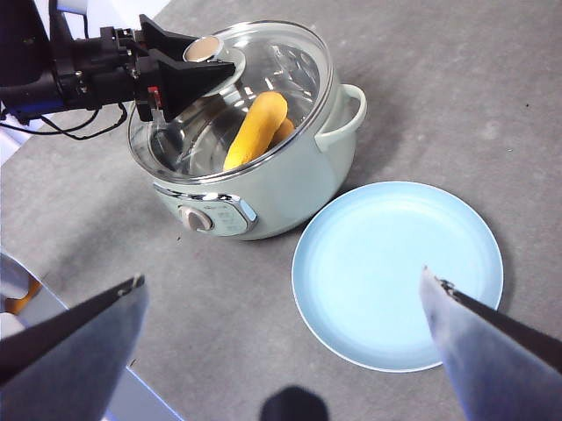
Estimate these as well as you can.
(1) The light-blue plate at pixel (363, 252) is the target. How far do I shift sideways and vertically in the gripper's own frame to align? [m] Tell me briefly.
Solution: Shift 0.08 m right and 0.12 m down.
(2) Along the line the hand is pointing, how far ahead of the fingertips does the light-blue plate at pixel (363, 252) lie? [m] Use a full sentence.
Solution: Along the tool axis, the light-blue plate sits beyond the tool tip by 0.26 m.
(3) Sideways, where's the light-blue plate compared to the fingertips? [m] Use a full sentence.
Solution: Relative to the jaws, the side-to-side position of the light-blue plate is 0.08 m right.
